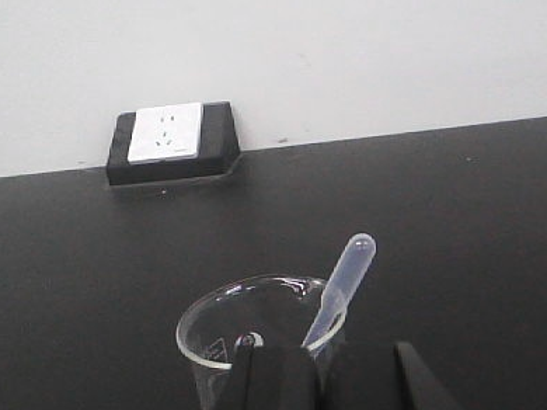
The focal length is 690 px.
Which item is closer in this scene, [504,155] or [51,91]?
[504,155]

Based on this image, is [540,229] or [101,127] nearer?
[540,229]

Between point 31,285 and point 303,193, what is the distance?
27.1 centimetres

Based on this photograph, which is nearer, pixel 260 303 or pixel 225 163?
pixel 260 303

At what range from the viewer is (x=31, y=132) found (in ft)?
3.004

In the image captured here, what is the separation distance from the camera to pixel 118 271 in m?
0.608

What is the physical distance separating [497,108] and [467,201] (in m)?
0.246

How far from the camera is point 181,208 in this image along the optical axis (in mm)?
730

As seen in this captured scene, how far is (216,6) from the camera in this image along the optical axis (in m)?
0.820

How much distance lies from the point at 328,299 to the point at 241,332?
0.060 m

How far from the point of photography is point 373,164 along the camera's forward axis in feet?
2.470

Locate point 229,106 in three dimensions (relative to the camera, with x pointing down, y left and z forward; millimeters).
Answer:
(-122, 54, 863)

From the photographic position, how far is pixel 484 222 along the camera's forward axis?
0.573 metres

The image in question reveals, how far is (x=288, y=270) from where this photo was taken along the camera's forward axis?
555 millimetres

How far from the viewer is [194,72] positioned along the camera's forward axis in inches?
33.64

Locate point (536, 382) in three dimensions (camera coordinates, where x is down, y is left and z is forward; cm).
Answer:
(9.9, -14.6, 37.7)

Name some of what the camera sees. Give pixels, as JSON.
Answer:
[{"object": "transparent chemical", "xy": [243, 318]}]

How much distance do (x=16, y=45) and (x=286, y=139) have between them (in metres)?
0.346
